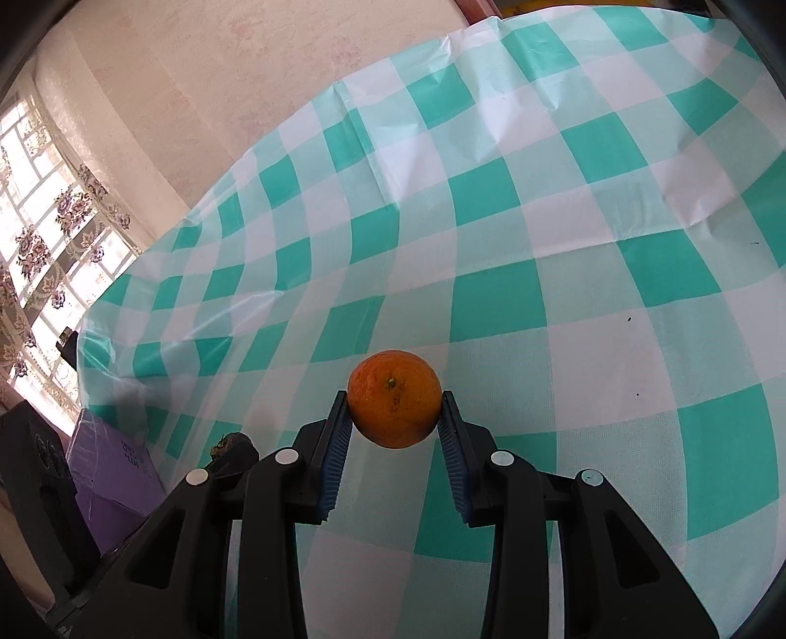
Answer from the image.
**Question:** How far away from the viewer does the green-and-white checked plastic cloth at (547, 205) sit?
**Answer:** ~19.3 cm

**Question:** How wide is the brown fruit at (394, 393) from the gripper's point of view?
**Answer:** ~3.5 cm

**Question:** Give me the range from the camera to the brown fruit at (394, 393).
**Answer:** ~10.5 cm

